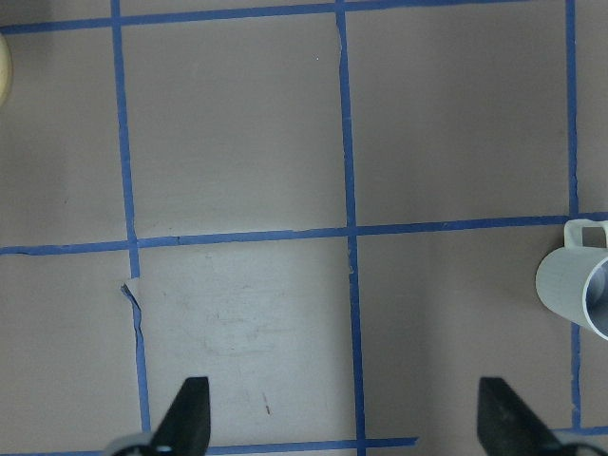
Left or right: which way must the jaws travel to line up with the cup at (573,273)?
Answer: right
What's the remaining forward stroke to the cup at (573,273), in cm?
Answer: 25.2 centimetres
